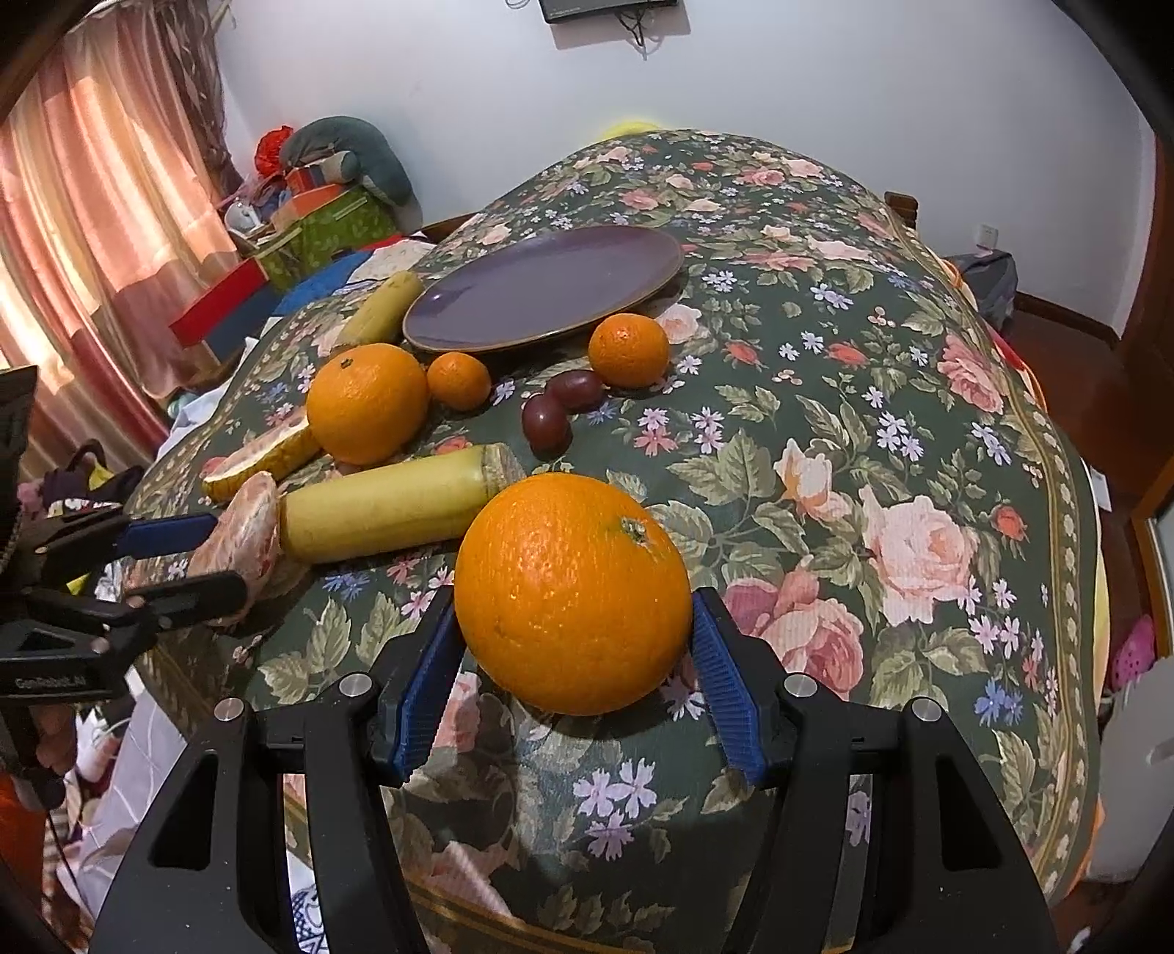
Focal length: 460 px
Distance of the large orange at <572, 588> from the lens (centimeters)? 9.0 cm or so.
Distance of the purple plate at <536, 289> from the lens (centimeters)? 30.4 cm or so.
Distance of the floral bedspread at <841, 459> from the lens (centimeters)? 16.9 cm or so.
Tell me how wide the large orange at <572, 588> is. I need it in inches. roughly 2.3 in
